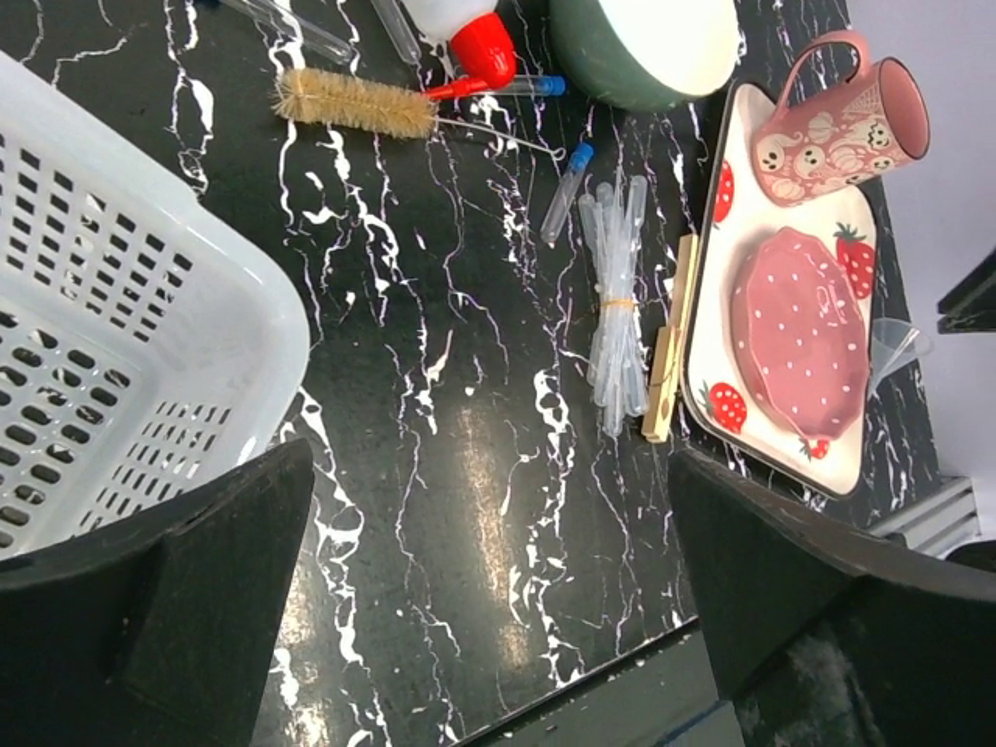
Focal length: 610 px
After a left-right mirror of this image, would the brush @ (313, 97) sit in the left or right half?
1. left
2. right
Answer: 2. right
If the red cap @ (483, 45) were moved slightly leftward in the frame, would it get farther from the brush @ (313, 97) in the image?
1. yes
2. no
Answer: 2. no
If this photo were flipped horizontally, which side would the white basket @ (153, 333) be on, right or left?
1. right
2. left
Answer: 1. right
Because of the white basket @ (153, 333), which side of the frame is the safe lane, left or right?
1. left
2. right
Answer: 2. right
